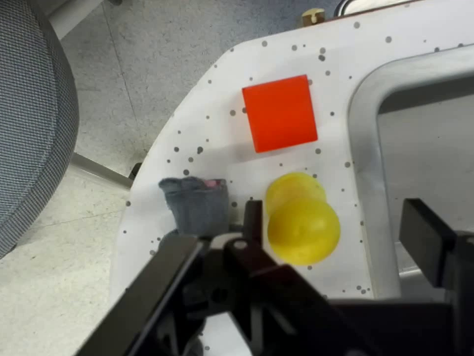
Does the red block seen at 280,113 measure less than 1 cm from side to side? no
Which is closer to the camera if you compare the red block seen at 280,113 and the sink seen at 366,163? the red block
